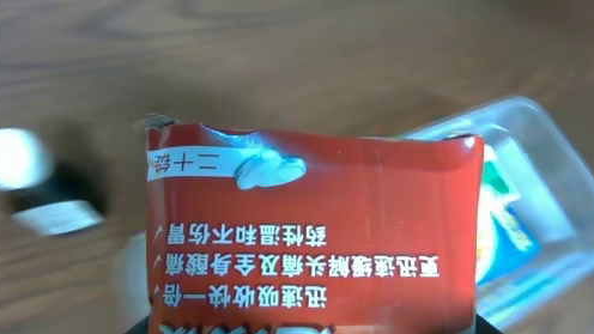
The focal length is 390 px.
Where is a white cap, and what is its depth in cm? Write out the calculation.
Position in the image: (6, 159)
Edge pixels: (6, 128), (6, 189)
Span in the image = 189 - 128 = 61 px
Actual span ≈ 3.3 cm
Depth = focal length * actual span / span in the image = 390 * 3.3 / 61 = 21.1 cm
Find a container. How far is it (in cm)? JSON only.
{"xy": [568, 213], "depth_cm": 30.1}
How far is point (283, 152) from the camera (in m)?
0.07
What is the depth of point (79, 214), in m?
0.27
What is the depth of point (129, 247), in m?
0.30
